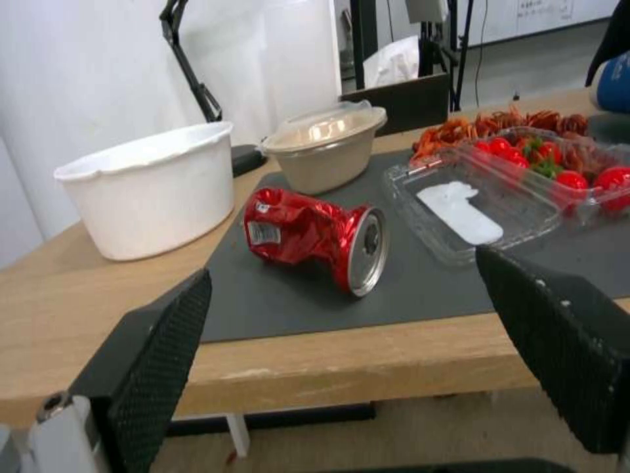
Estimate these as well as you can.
Q: Need the closer of point (x=56, y=322) and point (x=126, y=268) to the camera.
A: point (x=126, y=268)
B: point (x=56, y=322)
A: B
Q: How much distance separates the camera from point (x=79, y=407)?
A: 0.214 m
B: 0.116 m
C: 0.063 m
D: 0.394 m
A: C
Q: What's the camera depth reading for point (x=54, y=100)?
A: 1.350 m
B: 0.814 m
C: 0.490 m
A: B
Q: Depth of point (x=239, y=292) from the viewer?
A: 0.581 m
B: 0.281 m
C: 0.136 m
D: 1.199 m
A: B
Q: Depth reading at point (x=516, y=75)?
A: 2.556 m
B: 1.651 m
A: A
Q: Distance of point (x=451, y=305) from camera < 0.4 m?
A: Yes
B: No
A: A
Q: how far point (x=79, y=407) from point (x=54, y=100)
A: 1.013 m
B: 1.664 m
A: A
